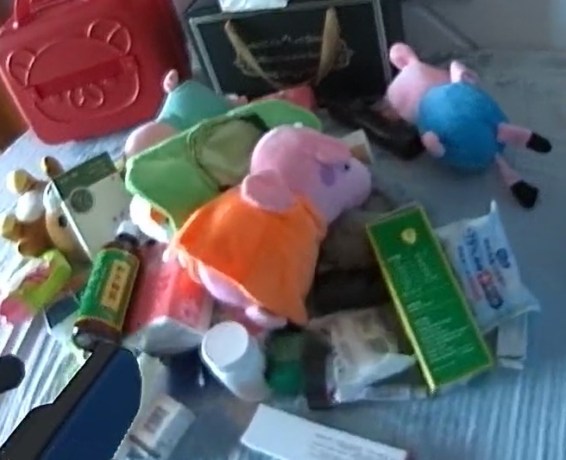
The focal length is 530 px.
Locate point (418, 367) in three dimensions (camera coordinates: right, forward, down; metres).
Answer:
(0.116, 0.443, 0.121)

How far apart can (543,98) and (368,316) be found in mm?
397

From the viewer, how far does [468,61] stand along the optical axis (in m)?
0.712

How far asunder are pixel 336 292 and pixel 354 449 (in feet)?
0.510

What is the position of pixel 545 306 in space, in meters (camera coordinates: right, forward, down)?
(0.242, 0.449, 0.075)

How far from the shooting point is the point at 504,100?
25.74 inches

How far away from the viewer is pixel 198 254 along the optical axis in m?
0.428

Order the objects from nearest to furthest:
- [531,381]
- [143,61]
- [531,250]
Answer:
1. [531,381]
2. [531,250]
3. [143,61]

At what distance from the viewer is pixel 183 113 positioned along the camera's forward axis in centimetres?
63.0

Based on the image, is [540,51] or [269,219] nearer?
[269,219]

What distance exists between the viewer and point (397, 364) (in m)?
0.418

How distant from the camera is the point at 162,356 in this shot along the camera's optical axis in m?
0.509

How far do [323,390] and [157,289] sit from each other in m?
0.180

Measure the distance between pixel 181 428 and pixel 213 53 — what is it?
0.491m

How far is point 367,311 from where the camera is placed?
49.3cm

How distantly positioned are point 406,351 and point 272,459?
15.2cm

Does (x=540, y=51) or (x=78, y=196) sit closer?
(x=78, y=196)

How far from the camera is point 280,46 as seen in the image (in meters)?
0.672

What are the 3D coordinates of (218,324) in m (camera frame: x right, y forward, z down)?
(-0.056, 0.450, 0.081)

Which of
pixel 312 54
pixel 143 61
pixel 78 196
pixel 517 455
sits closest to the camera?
pixel 517 455

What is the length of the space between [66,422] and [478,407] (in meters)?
0.397

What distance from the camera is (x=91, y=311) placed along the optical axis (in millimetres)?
469

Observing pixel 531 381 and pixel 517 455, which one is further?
pixel 531 381
